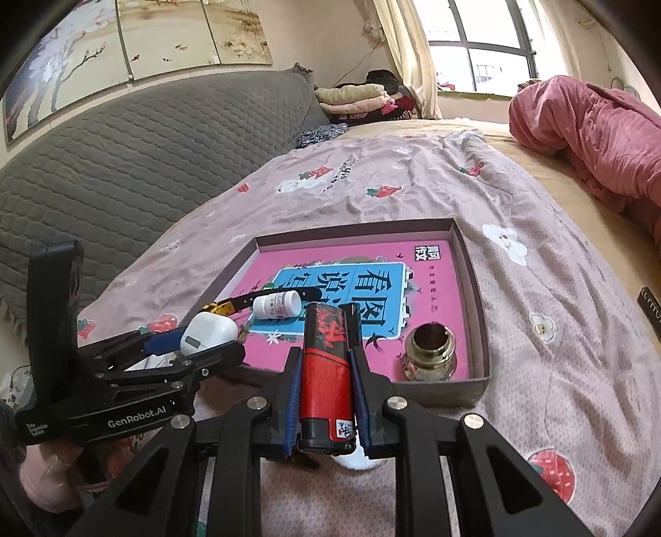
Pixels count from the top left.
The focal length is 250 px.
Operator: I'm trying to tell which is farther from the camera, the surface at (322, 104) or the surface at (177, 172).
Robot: the surface at (322, 104)
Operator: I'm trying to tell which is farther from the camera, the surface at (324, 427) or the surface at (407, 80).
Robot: the surface at (407, 80)
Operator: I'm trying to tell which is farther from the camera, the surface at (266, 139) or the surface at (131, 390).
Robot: the surface at (266, 139)
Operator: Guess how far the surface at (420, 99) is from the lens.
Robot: 175.4 cm
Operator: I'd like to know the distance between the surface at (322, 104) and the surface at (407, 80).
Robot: 104.9 cm
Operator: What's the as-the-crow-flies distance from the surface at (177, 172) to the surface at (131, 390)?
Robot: 85.6 cm
